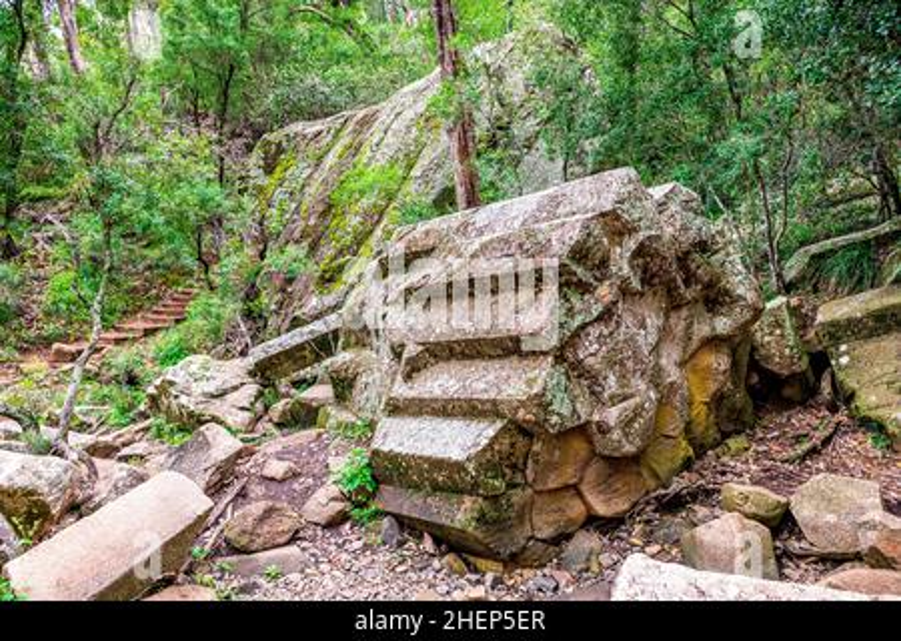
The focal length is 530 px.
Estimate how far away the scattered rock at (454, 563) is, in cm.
332.0
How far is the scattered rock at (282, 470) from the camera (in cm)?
452.3
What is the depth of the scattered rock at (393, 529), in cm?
364.8
